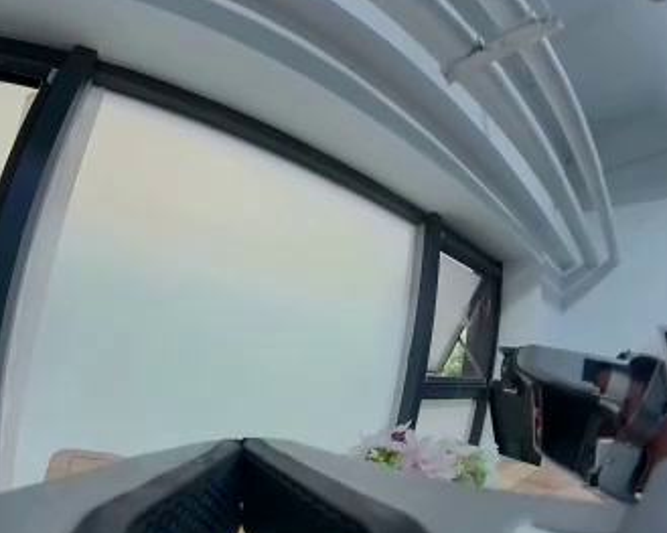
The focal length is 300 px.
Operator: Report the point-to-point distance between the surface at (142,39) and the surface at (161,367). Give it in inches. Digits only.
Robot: 38.9
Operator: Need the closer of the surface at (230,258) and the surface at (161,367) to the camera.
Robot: surface at (161,367)
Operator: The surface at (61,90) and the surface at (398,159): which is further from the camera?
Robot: surface at (398,159)
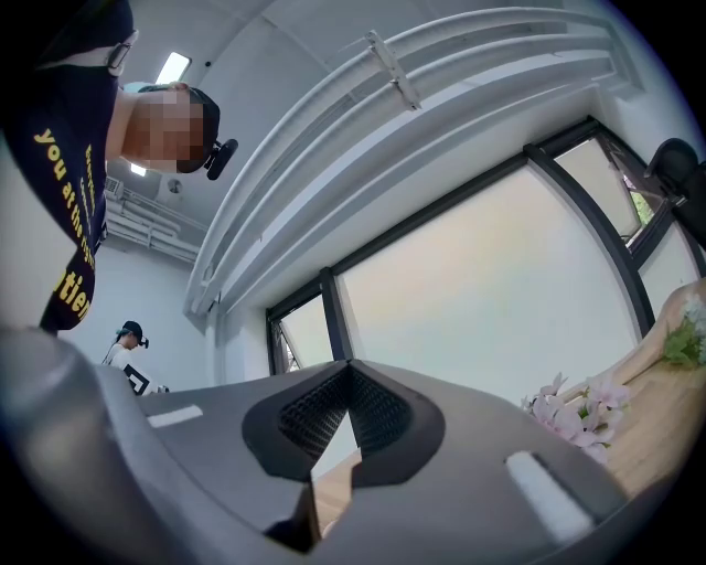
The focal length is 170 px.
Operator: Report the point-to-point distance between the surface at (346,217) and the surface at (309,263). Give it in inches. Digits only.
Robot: 17.4
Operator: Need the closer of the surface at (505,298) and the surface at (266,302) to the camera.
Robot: surface at (505,298)
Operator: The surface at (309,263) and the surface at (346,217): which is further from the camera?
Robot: surface at (309,263)
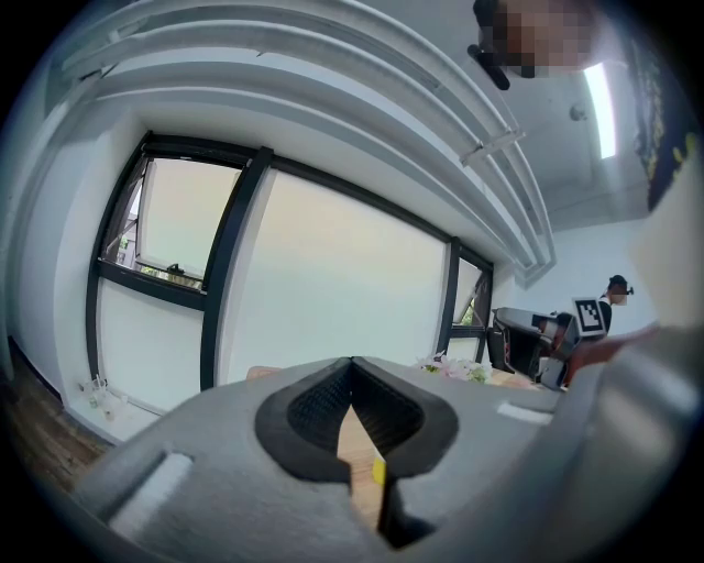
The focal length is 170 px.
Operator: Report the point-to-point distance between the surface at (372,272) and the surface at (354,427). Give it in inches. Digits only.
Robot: 35.4
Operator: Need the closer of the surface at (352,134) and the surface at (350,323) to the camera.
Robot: surface at (352,134)
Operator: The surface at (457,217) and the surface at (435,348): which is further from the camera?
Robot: surface at (435,348)
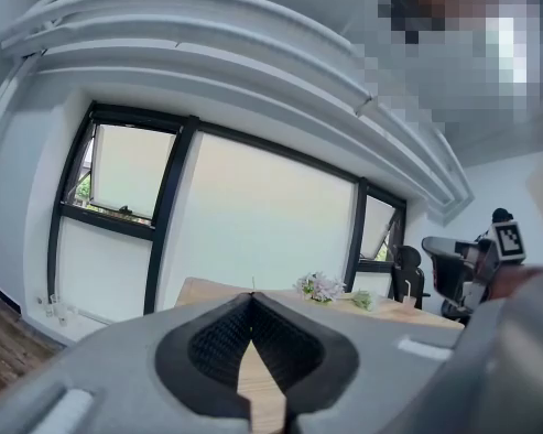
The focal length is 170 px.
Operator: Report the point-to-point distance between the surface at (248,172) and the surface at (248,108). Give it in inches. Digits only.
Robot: 18.9
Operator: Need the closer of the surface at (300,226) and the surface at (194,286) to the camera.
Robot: surface at (194,286)
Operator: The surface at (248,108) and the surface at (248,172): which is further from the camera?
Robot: surface at (248,172)
